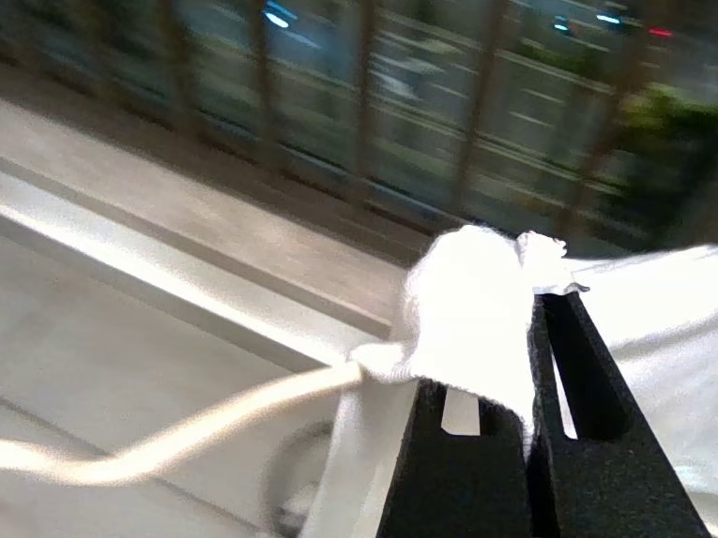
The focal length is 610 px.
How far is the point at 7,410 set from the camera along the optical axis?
1.029 m

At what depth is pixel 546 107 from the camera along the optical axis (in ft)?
2.000

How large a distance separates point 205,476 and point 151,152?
1.615ft

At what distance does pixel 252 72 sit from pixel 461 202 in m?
0.300

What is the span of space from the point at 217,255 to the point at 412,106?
13.87 inches

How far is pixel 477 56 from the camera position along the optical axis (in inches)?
23.64

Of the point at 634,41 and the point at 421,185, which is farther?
the point at 421,185

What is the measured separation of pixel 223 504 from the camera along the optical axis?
3.051 ft

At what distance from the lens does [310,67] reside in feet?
2.390

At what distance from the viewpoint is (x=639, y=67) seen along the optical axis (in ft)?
1.721

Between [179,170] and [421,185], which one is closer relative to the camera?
[421,185]

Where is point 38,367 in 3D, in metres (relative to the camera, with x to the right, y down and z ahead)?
(-0.511, 0.161, 1.070)

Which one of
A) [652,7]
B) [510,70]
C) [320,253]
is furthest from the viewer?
[320,253]

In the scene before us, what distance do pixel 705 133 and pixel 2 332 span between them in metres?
1.107

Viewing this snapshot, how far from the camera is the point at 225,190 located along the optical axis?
3.034 feet

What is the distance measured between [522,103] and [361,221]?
0.291 m

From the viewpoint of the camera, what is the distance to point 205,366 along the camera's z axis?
42.11 inches

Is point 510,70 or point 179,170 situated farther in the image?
point 179,170

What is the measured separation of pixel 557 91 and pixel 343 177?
0.336m

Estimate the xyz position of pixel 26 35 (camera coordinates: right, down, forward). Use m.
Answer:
(-0.462, -0.331, 0.937)

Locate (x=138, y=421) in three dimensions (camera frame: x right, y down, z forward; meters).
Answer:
(-0.340, 0.239, 1.013)

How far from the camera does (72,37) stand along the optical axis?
89.9cm

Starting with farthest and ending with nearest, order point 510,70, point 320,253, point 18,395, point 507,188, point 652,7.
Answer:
point 18,395 > point 320,253 > point 507,188 > point 510,70 > point 652,7
